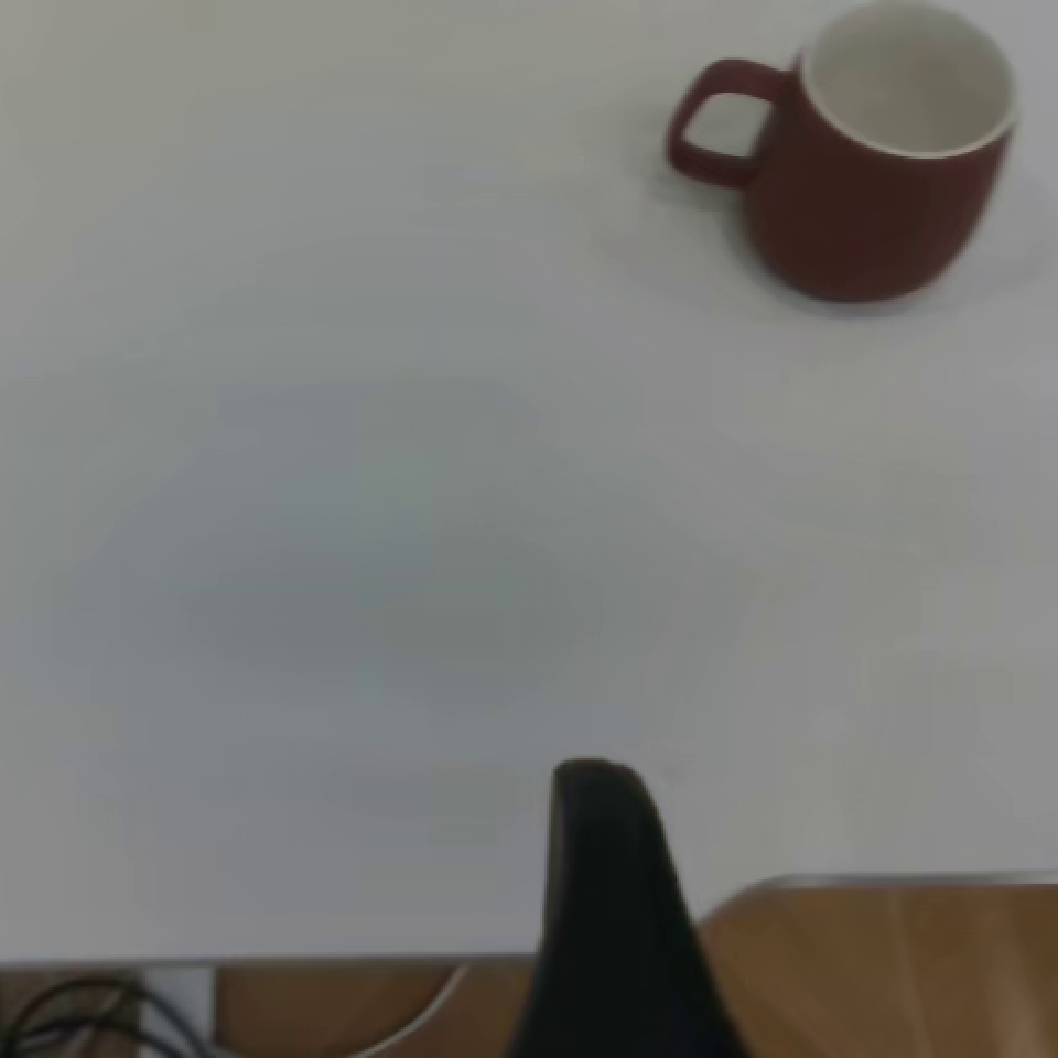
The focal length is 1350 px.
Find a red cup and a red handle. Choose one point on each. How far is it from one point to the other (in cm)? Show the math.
Red cup: pixel (869, 175), depth ≈ 49.4 cm
Red handle: pixel (732, 76), depth ≈ 53.4 cm
Difference in the image plane ≈ 6.3 cm
Depth difference = 53.4 - 49.4 = 4.0 cm
Distance = √(difference in the image plane² + depth difference²) = √(6.3² + 4.0²) = 7.5 cm
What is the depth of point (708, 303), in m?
0.57
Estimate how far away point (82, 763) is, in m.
0.49
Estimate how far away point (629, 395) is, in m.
0.55
